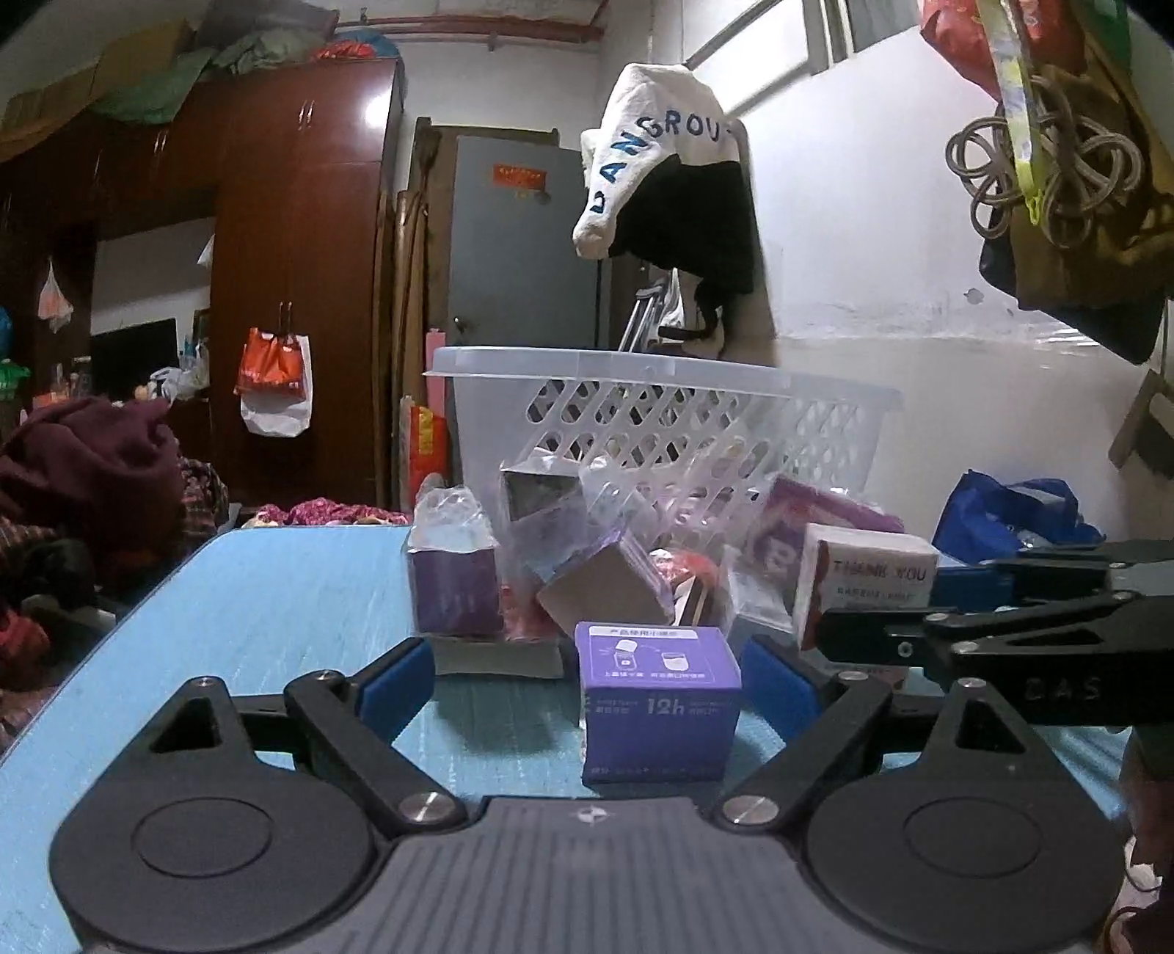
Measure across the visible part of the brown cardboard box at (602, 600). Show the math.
Real size ≈ 4.4 cm
Edges: (557, 625), (657, 571)
Size in the image = √((657 − 557)² + (625 − 571)²) = 114 px
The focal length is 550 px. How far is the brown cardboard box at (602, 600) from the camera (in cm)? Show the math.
Distance = focal length × real size / size in the image = 550 × 4.4 / 114 = 21.2 cm
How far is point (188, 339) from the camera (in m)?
2.234
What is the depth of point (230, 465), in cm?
207.1
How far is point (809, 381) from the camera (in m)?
0.267
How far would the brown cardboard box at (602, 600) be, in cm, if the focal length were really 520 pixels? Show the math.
Distance = focal length × real size / size in the image = 520 × 4.4 / 114 = 20.1 cm
